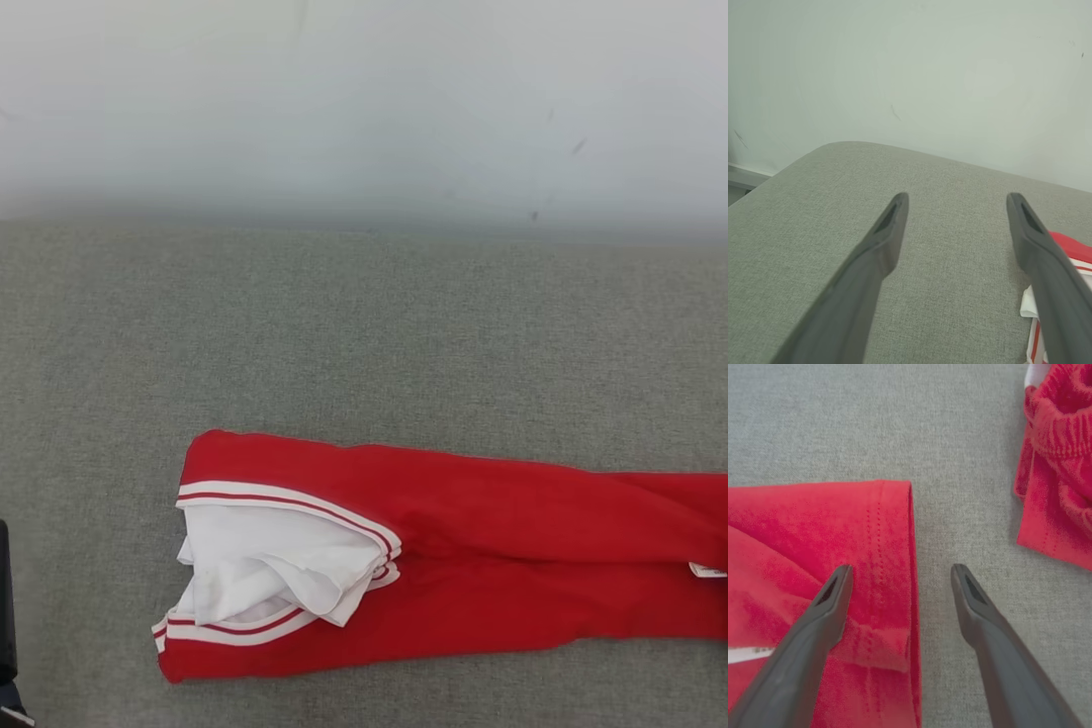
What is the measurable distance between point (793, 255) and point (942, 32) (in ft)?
1.617

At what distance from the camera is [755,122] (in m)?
0.744

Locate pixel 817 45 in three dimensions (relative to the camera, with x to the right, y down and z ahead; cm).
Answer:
(-21.0, -31.4, 59.2)

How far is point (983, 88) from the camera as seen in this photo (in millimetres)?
536

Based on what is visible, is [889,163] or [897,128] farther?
[897,128]

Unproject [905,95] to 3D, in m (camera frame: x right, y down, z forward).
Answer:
(-0.011, -0.206, 0.595)

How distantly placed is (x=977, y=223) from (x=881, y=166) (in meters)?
0.188

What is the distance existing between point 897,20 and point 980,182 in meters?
0.393

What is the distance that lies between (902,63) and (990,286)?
19.84 inches

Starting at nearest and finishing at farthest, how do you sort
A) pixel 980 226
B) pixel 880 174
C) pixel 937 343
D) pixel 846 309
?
1. pixel 846 309
2. pixel 937 343
3. pixel 980 226
4. pixel 880 174

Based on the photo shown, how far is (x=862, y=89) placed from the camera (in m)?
0.615

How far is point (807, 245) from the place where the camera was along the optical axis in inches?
10.83

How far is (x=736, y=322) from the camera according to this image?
8.34 inches

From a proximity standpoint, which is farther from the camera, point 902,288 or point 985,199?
point 985,199

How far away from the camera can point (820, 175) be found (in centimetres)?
38.8

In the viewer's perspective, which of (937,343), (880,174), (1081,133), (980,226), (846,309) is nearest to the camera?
(846,309)

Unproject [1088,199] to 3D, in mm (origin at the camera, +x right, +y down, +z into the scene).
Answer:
(314, 32, 389)

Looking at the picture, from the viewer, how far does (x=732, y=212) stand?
322mm

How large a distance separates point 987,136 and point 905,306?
18.50 inches

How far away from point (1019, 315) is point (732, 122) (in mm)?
864

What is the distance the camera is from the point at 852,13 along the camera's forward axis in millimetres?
537

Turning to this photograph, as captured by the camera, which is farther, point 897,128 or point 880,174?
point 897,128

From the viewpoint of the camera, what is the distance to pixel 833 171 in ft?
1.305
